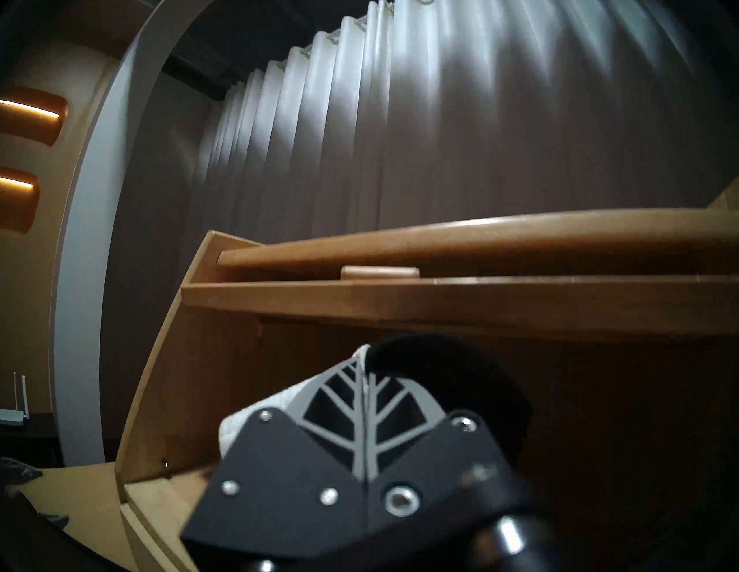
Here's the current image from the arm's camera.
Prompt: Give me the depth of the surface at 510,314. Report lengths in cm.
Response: Maybe 10.4 centimeters.

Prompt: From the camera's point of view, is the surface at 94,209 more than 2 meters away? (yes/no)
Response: No

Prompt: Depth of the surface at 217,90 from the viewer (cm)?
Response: Approximately 224.2 centimeters.

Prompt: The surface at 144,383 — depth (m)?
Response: Roughly 0.206 meters.

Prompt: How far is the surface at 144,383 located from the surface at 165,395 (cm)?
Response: Looks like 2.1 centimeters.

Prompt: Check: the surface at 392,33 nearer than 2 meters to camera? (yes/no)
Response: Yes

